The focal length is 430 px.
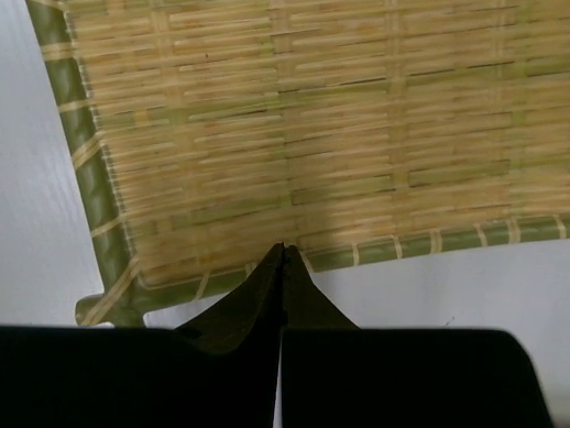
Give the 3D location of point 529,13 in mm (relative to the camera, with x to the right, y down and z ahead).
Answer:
(80, -65, 134)

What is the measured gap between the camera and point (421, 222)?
0.160m

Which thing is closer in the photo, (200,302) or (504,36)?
(504,36)

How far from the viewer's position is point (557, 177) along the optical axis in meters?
0.160

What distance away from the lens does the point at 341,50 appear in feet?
0.442

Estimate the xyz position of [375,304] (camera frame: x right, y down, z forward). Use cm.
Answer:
(3.8, 3.7, 17.9)

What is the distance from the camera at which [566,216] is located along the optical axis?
16.6 cm

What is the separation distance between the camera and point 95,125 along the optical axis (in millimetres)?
138

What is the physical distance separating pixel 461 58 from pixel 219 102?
0.081 metres

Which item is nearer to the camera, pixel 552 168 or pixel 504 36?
pixel 504 36

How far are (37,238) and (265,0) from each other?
0.113 meters

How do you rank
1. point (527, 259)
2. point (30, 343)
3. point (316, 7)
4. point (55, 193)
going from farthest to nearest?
point (527, 259), point (55, 193), point (316, 7), point (30, 343)

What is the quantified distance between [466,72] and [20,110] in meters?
0.145

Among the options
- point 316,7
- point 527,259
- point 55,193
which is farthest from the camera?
point 527,259

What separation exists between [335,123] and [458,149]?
0.151 feet

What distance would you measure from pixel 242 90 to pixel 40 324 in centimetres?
12.0

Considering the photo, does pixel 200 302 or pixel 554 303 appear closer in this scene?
pixel 200 302

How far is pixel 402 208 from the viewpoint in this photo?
0.157 meters

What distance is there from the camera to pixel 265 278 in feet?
0.364

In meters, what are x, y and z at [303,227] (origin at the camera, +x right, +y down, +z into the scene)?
(0.007, 0.005, 0.157)

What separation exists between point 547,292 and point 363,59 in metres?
0.131

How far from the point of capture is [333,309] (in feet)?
0.297

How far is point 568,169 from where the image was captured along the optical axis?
159 millimetres
